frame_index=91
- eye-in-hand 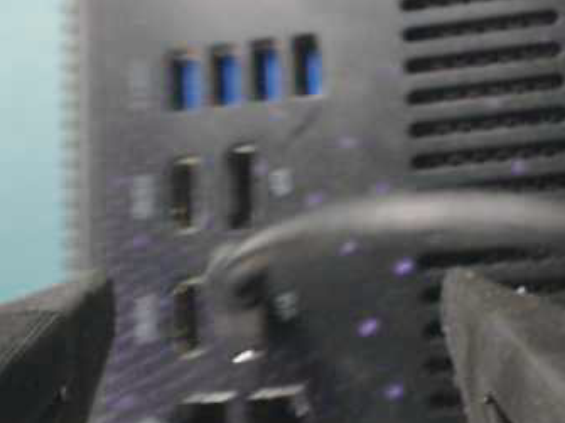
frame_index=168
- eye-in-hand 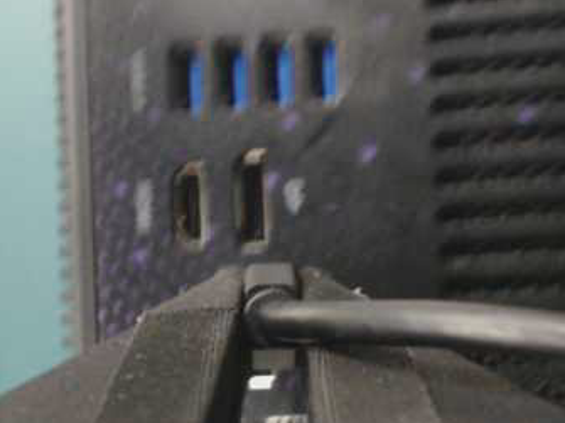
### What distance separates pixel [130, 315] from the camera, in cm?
20.7 cm

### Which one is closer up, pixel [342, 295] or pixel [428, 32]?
pixel [342, 295]

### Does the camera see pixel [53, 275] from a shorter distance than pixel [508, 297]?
no

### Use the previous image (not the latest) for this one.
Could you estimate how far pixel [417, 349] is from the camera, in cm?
20.6 cm

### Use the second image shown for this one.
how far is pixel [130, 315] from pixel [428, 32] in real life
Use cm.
7.6 cm

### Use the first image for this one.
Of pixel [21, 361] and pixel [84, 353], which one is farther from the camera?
pixel [84, 353]

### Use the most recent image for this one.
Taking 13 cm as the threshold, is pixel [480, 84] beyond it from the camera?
yes

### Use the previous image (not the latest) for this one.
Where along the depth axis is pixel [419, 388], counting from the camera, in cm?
20.4 cm

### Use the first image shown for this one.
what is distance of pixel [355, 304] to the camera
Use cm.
21.0 cm

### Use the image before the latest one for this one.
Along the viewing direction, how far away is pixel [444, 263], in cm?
20.9 cm

